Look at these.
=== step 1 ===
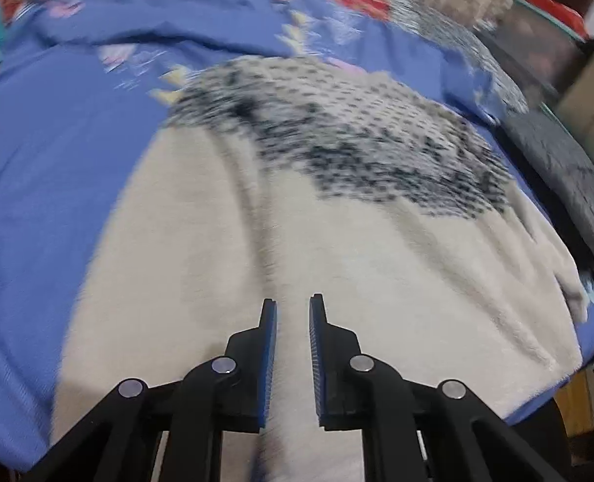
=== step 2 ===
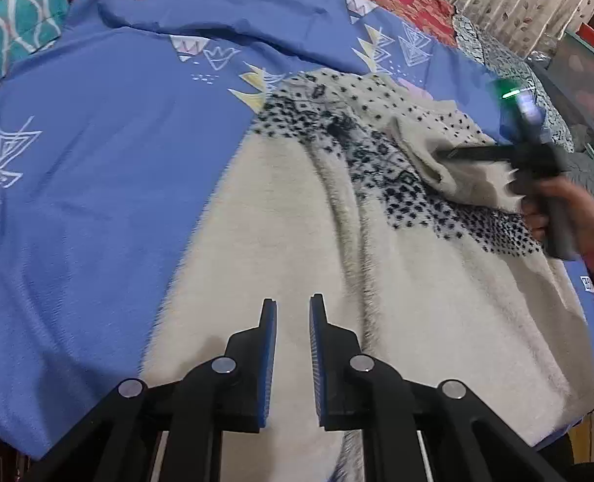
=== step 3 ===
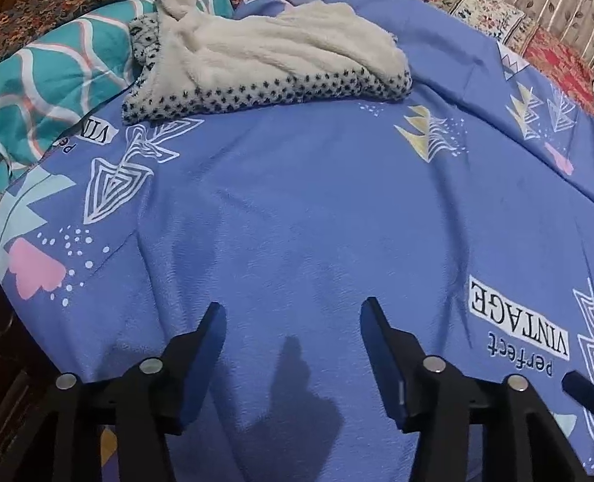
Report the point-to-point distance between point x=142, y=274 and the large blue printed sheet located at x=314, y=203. That's roughly 15.9 centimetres.
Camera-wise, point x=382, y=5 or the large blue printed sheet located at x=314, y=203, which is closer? Should be the large blue printed sheet located at x=314, y=203.
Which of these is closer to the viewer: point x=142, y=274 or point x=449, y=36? The closer one is point x=142, y=274.
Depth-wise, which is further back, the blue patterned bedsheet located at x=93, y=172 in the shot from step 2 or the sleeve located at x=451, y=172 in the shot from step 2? Probably the sleeve.
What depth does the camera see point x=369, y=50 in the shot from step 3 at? Somewhere near 40.1 centimetres.
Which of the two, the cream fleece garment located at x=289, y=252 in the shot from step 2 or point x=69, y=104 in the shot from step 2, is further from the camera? point x=69, y=104 in the shot from step 2
